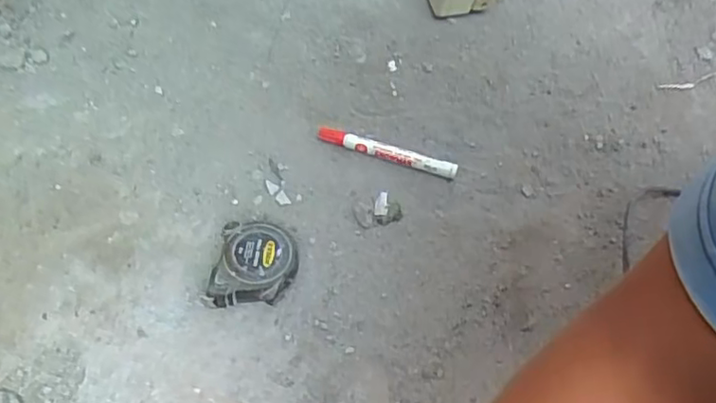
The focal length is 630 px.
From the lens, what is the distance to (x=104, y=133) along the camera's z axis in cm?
67.0

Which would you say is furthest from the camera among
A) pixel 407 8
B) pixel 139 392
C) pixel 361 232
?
pixel 407 8

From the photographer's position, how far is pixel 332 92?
2.288 feet

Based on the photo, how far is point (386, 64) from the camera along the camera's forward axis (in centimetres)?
72.0

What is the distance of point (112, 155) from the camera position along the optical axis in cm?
65.4

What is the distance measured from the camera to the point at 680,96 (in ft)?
2.32

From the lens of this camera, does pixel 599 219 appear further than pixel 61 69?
No

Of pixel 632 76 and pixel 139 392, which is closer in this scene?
pixel 139 392

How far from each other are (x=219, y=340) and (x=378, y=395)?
0.483ft

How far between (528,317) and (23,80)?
59.0cm

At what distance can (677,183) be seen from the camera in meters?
0.65

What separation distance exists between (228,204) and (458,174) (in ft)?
0.78

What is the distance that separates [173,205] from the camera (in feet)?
2.05

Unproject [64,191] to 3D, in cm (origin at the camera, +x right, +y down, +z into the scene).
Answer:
(-29.0, -1.0, 62.5)

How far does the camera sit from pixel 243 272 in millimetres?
550

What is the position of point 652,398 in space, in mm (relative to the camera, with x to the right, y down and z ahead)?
(123, 83, 265)

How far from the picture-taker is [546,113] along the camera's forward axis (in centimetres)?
69.9

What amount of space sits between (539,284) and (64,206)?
46.5 centimetres

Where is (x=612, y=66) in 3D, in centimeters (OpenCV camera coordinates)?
(29.2, -15.5, 72.5)

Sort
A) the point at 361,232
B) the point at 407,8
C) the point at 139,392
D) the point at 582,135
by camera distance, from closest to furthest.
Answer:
the point at 139,392, the point at 361,232, the point at 582,135, the point at 407,8

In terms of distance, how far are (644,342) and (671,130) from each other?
492 millimetres

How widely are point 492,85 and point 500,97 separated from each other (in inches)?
0.68

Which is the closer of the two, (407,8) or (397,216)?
(397,216)
